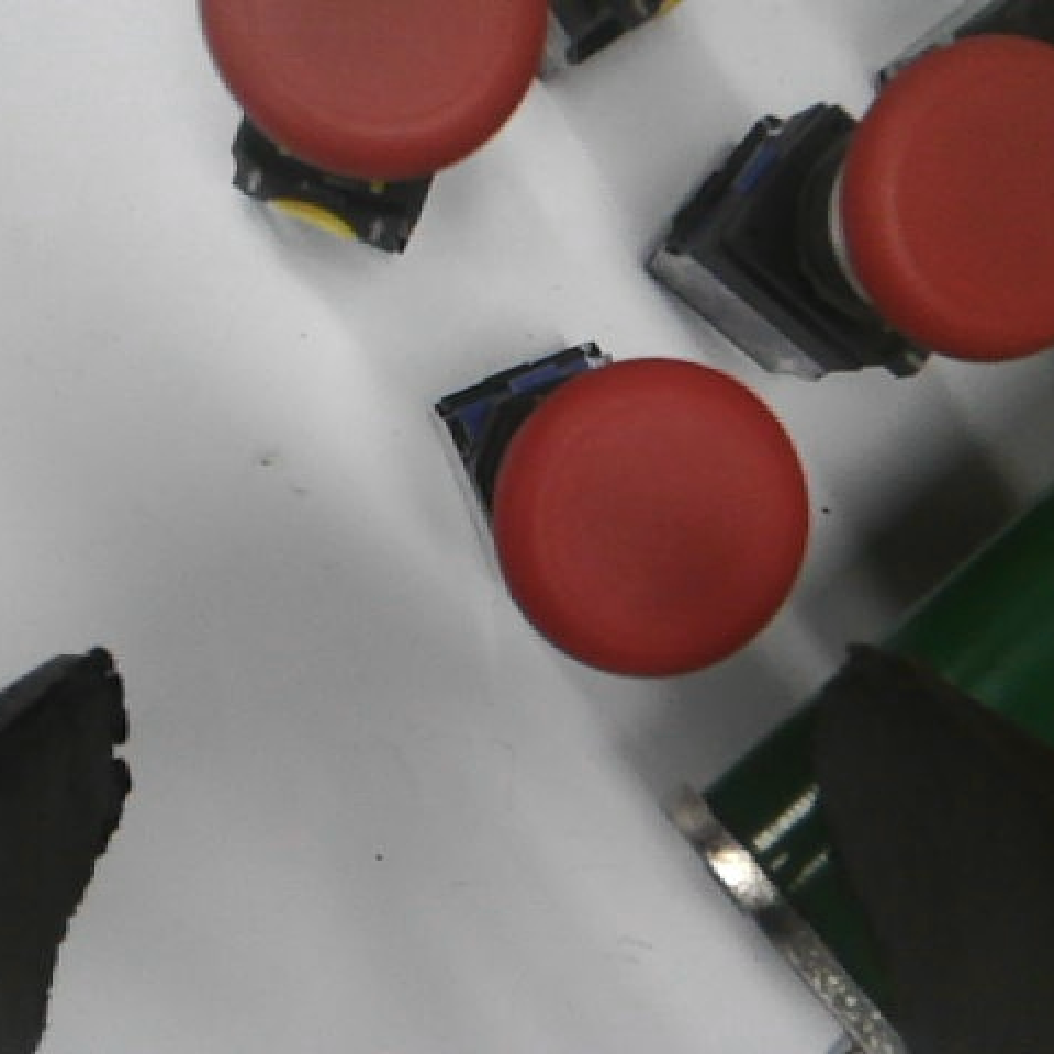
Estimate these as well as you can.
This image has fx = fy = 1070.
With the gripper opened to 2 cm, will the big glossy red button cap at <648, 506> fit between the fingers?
no
